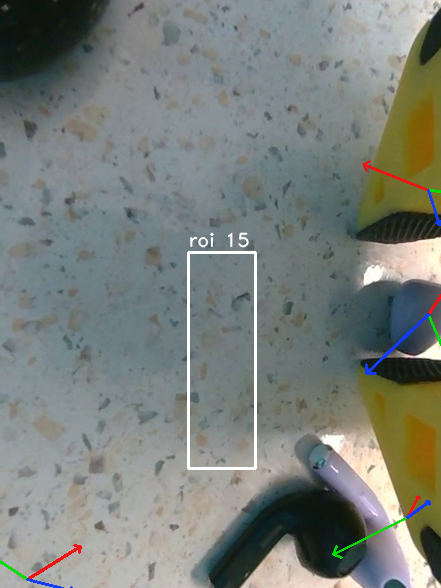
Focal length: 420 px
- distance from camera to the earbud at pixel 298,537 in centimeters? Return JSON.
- {"value_cm": 7.9}
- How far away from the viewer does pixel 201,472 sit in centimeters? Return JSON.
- {"value_cm": 8.2}
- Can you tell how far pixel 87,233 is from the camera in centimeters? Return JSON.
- {"value_cm": 7.6}
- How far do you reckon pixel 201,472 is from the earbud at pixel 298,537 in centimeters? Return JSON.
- {"value_cm": 2.3}
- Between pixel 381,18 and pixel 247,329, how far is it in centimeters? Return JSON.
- {"value_cm": 7.6}
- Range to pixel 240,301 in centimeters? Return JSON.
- {"value_cm": 8.4}
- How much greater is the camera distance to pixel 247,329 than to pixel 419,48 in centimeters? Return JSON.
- {"value_cm": 2.2}
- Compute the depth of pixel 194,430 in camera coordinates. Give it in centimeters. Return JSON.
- {"value_cm": 8.2}
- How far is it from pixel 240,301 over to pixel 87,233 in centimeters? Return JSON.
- {"value_cm": 3.2}
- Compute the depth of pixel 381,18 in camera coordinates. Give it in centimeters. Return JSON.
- {"value_cm": 9.3}
